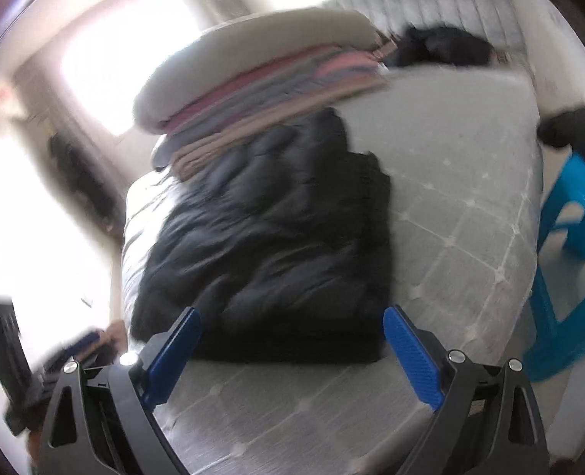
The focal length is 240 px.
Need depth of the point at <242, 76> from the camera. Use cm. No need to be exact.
~62 cm

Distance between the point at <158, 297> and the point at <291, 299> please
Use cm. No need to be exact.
~14 cm

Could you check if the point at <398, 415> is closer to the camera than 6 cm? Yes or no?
No

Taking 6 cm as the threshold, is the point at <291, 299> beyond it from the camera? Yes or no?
Yes

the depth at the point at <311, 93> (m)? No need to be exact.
~0.67 m

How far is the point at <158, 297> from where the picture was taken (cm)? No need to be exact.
~20 cm

